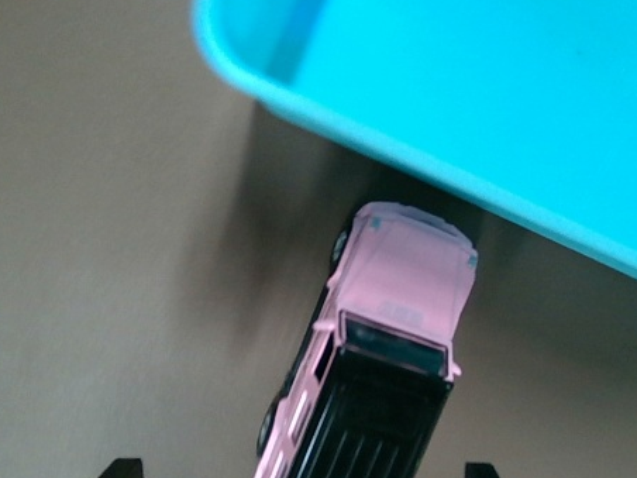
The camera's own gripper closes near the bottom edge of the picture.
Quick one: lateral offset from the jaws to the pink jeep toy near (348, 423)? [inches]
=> 0.5 in right
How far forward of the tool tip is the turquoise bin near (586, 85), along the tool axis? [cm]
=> 7.9 cm
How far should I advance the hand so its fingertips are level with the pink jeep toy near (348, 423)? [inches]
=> 0.8 in
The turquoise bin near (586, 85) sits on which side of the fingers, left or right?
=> Right
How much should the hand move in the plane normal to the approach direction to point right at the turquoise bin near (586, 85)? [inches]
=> 4.5 in right, 5.2 in up
